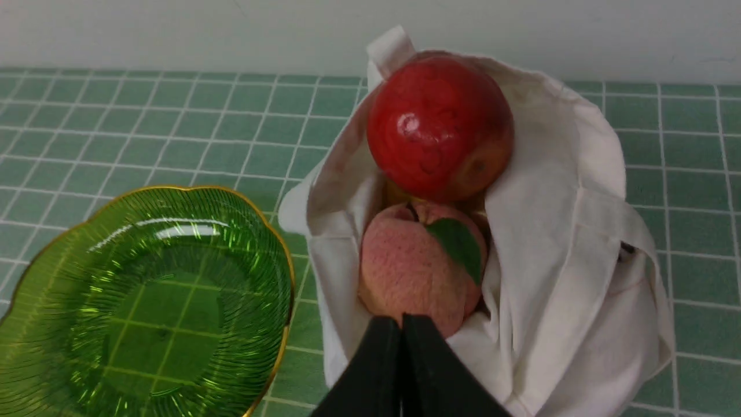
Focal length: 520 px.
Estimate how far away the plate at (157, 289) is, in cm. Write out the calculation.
Physical size ~ 25.5 cm
Edges: (11, 301), (294, 301)
Apparent size = 294 - 11 = 283 px
Distance = focal length * physical size / apparent size = 520 * 25.5 / 283 = 46.9 cm
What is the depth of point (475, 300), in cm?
29.8
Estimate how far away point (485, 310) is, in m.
0.30
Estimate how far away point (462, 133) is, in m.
0.27
